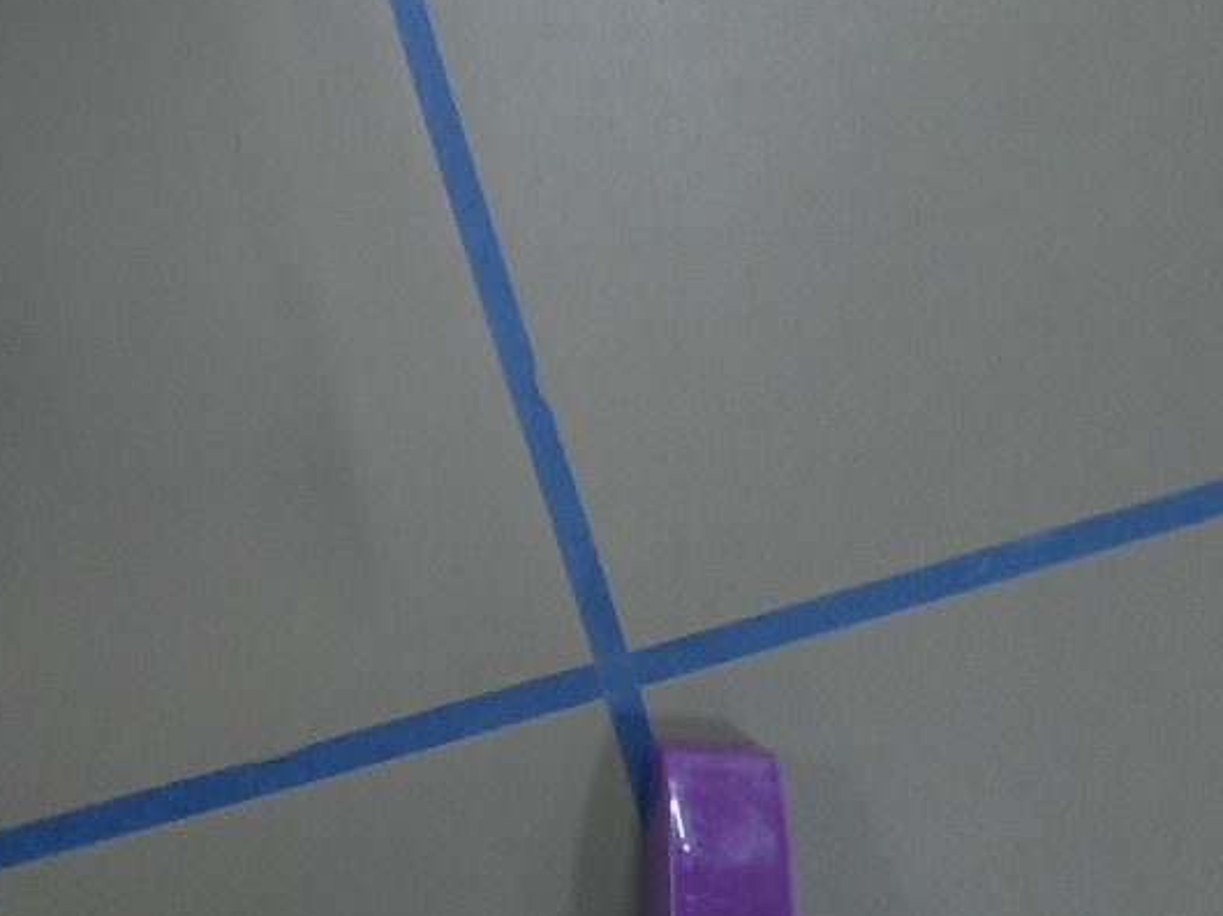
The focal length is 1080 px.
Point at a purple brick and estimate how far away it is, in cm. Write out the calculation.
Location: (717, 822)
Opposite edges: (648, 845), (789, 845)
Span in the image = 789 - 648 = 141 px
Actual span ~ 3.5 cm
Distance = focal length * actual span / span in the image = 1080 * 3.5 / 141 = 26.8 cm
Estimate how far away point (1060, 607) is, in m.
0.304
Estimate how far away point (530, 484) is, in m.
0.306
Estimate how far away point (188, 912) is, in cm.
28.9
